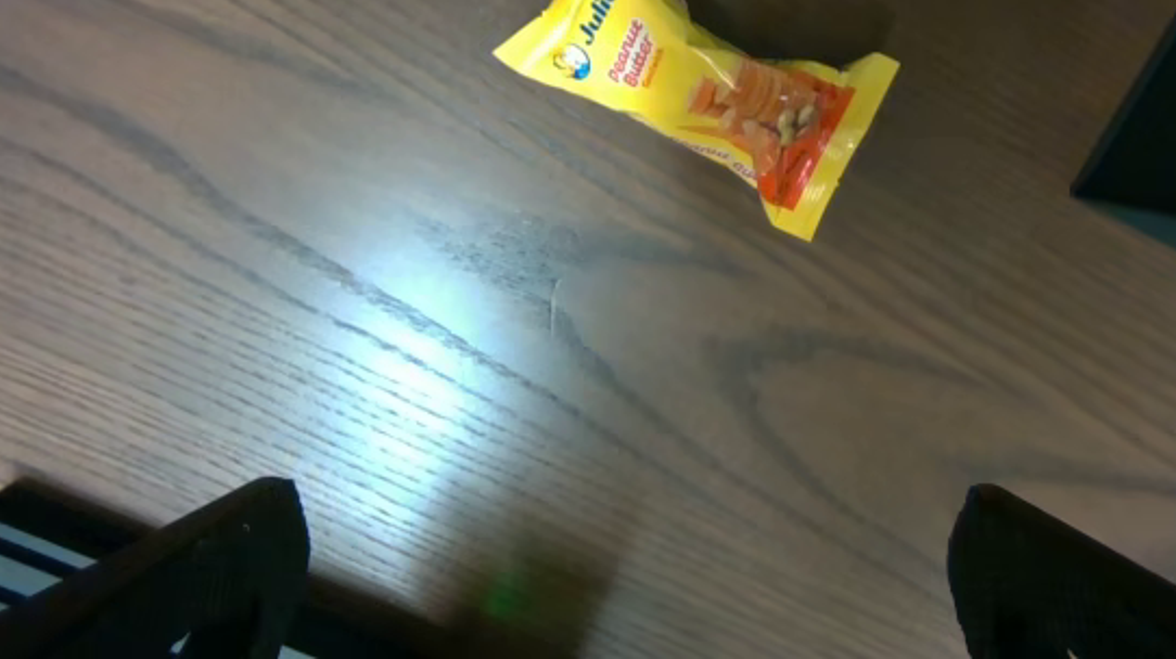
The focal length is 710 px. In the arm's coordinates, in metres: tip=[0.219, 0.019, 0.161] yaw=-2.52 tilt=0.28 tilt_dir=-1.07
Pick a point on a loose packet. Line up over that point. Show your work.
Loose packet: at (697, 63)
Spot straight below the gripper: (605, 276)
Gap right in the image ≈ 0.027 m
Gap up in the image ≈ 0.073 m
Image right, in the arm's axes = (cos(yaw), sin(yaw)) = (cos(-2.52), sin(-2.52)) = (-0.813, -0.582)
Image up, in the arm's axes = (-sin(yaw), cos(yaw)) = (0.582, -0.813)
Move = gap right × image right + gap up × image up = 0.027 × (-0.813, -0.582) + 0.073 × (0.582, -0.813) = (0.021, -0.075) m
New position = tip + move = (0.219, 0.019) + (0.021, -0.075) = (0.240, -0.056) m
Length of the move = √(0.021² + (-0.075)²) = 0.078 m
Lined up before moving (within 0.02 m)? 0.078 ≥ 0.02, so no
